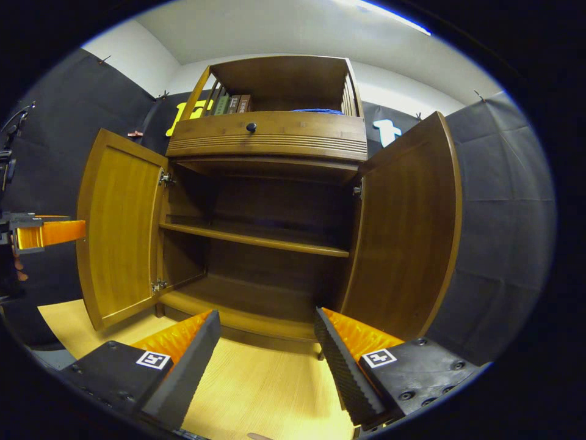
- Tell me which of the spot at pixel [429, 194] and the spot at pixel [150, 310] is more distant from the lens.
- the spot at pixel [150, 310]
- The spot at pixel [212, 151] is how far from the camera?
- about 45.3 cm
- Tell which is farther away: the spot at pixel [345, 296] or the spot at pixel [241, 78].
- the spot at pixel [241, 78]
- At what distance from the camera does the spot at pixel [290, 208] appear?
- about 84.6 cm
- Give the 3D distance separating the spot at pixel [182, 156] and the spot at pixel [429, 194].
- about 57.7 cm
